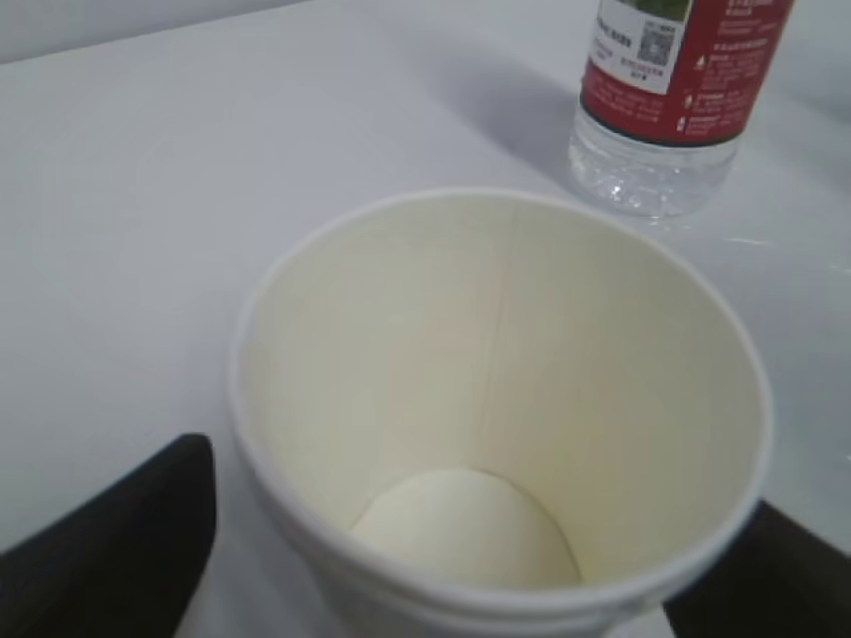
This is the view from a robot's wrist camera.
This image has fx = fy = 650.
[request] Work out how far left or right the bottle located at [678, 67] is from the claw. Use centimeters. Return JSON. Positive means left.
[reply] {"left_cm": -8.0}
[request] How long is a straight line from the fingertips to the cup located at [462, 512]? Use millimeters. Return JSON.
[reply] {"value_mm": 43}
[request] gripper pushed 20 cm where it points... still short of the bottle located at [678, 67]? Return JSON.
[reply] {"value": false}
